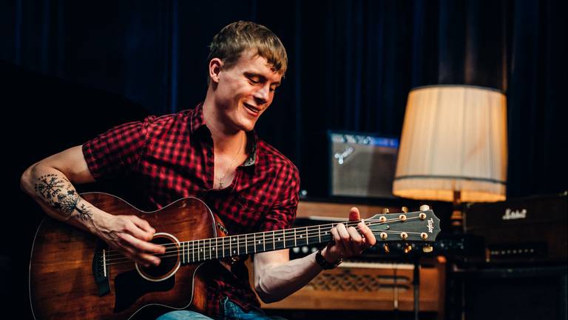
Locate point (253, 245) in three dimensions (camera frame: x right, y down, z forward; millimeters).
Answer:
(-88, 245, 2068)

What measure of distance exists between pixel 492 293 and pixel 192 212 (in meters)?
2.00

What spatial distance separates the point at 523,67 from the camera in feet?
13.6

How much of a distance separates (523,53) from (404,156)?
1079 mm

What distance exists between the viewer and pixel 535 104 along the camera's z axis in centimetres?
408

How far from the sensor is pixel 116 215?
2.23m

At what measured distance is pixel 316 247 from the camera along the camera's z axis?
137 inches

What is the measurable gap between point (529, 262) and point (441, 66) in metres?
1.49

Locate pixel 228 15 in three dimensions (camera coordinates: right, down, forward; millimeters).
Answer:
(-332, -858, 4289)

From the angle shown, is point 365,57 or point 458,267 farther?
point 365,57

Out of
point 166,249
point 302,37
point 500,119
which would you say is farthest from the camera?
point 302,37

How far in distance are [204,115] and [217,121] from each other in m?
0.06

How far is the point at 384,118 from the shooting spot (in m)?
4.59

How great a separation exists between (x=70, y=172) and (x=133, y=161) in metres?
0.21

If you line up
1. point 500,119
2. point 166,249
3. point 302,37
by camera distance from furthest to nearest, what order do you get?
point 302,37
point 500,119
point 166,249

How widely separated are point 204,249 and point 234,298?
0.64 feet

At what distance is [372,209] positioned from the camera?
145 inches

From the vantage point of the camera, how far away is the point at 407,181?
3.64 m

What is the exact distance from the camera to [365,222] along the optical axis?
1992 millimetres

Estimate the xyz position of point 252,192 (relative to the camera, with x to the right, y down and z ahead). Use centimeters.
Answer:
(-10, 11, 231)

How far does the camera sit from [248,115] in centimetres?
228

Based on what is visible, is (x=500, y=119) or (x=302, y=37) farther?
(x=302, y=37)

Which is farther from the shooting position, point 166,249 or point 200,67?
point 200,67
